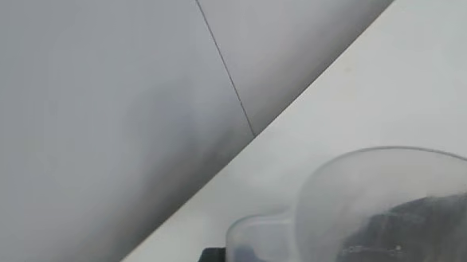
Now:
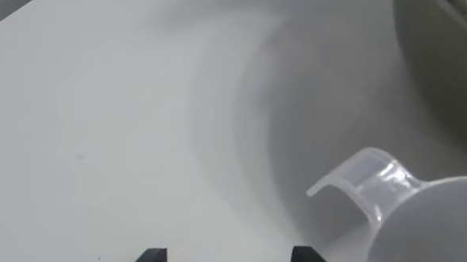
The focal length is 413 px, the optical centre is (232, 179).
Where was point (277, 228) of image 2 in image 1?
out of view
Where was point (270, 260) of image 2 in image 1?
out of view
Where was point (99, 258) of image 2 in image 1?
out of view
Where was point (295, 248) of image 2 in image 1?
on the gripper
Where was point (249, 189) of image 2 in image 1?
out of view
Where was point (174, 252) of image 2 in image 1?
out of view
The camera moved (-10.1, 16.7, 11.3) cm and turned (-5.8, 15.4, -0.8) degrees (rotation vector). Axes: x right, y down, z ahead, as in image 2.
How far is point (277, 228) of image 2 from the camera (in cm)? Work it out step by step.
In image 1: out of view, so can't triangulate
Estimated depth ≈ 21.9 cm
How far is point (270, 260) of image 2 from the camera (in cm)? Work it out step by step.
In image 1: out of view, so can't triangulate
Estimated depth ≈ 21.1 cm
